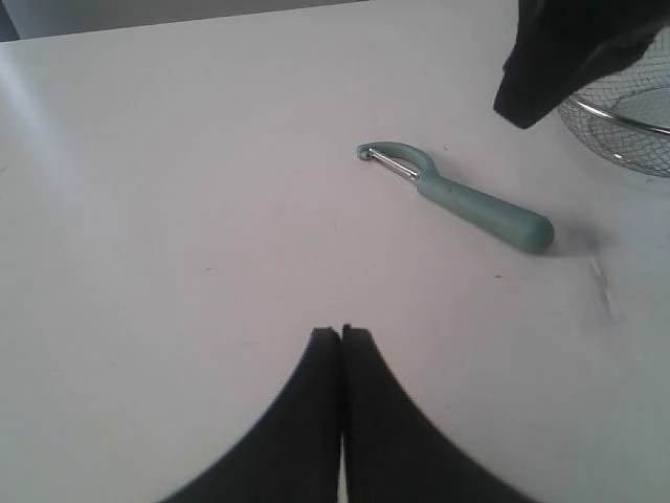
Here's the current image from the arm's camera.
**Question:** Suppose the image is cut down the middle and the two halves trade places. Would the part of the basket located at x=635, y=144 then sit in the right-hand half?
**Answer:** no

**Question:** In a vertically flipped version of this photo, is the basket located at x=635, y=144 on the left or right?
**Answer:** right

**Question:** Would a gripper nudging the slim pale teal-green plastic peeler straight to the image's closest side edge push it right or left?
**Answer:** right

